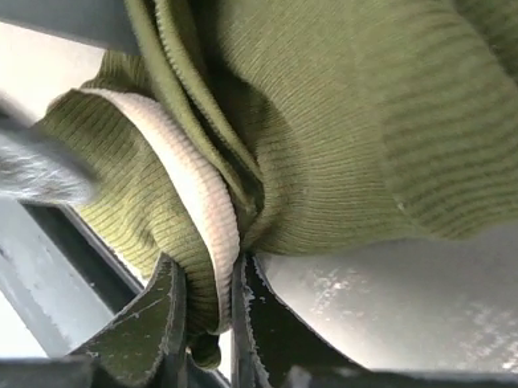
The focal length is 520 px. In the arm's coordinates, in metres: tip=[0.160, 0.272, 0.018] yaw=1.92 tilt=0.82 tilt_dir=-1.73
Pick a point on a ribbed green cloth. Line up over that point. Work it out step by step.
Ribbed green cloth: pixel (351, 37)
Where the gripper would land: (243, 239)
Gap right in the image ≈ 0.040 m
Gap up in the image ≈ 0.071 m
Image right, in the arm's axes = (cos(yaw), sin(yaw)) = (cos(1.92), sin(1.92)) = (-0.342, 0.940)
Image up, in the arm's axes = (-sin(yaw), cos(yaw)) = (-0.940, -0.342)
Move = gap right × image right + gap up × image up = 0.040 × (-0.342, 0.940) + 0.071 × (-0.940, -0.342) = (-0.080, 0.013) m
New position = tip + move = (0.160, 0.272) + (-0.080, 0.013) = (0.080, 0.285) m
Length of the move = √((-0.080)² + 0.013²) = 0.081 m
Already lined up (within 0.02 m)? 0.081 ≥ 0.02, so no
